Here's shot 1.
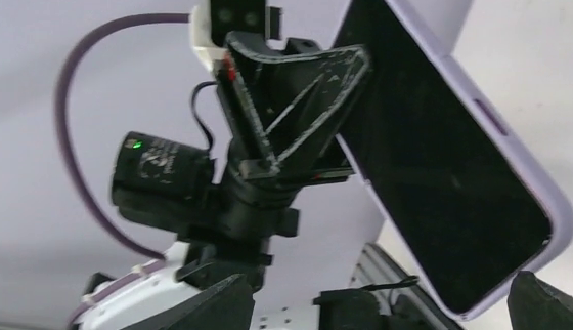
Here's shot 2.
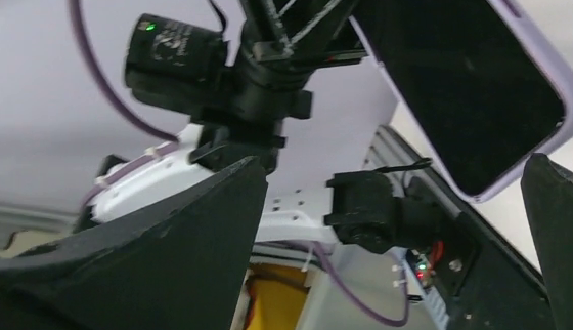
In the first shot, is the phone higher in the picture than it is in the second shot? no
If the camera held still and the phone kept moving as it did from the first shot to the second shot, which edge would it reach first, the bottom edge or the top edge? the top edge
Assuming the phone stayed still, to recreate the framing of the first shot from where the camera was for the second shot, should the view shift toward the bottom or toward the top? toward the top
